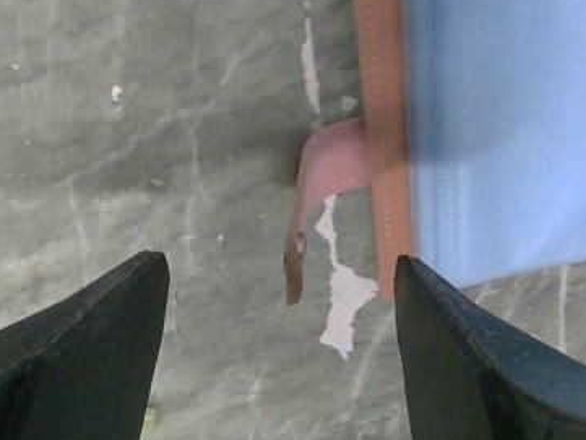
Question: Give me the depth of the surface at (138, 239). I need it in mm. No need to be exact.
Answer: About 176 mm.

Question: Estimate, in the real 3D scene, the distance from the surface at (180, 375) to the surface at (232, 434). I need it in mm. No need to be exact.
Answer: Roughly 9 mm.

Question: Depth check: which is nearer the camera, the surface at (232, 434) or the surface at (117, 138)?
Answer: It looks like the surface at (232, 434) is nearer.

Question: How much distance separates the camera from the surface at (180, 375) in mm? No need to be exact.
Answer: 79 mm or so.

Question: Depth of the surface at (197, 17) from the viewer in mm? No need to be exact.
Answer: It's roughly 147 mm from the lens.

